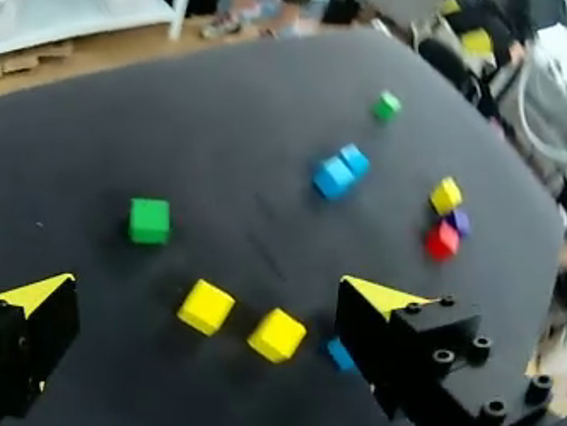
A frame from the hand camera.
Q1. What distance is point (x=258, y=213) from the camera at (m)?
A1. Maybe 0.371 m.

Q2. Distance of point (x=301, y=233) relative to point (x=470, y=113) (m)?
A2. approx 0.603 m

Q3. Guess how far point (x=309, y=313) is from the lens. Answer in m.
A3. I'd say 0.332 m.

